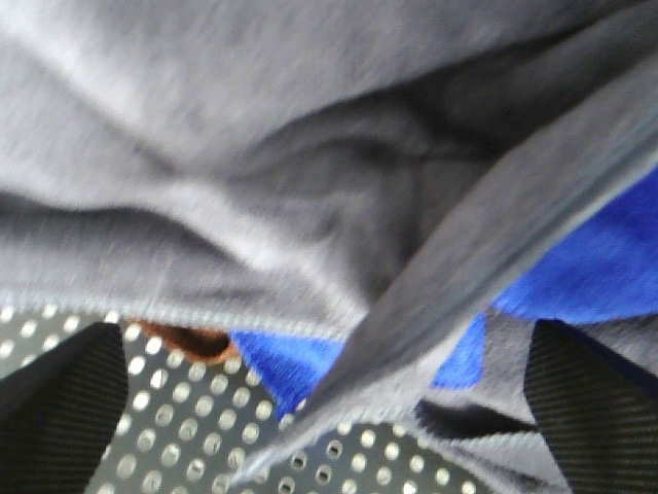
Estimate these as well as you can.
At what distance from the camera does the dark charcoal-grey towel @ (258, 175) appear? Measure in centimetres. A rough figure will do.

~12 cm

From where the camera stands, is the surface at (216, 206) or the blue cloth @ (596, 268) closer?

the blue cloth @ (596, 268)

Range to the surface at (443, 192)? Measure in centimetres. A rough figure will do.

~13 cm

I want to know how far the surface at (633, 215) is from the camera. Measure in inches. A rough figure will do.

~5 in

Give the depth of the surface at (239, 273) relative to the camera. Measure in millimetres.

~174 mm

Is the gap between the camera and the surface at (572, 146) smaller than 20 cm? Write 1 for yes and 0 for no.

1

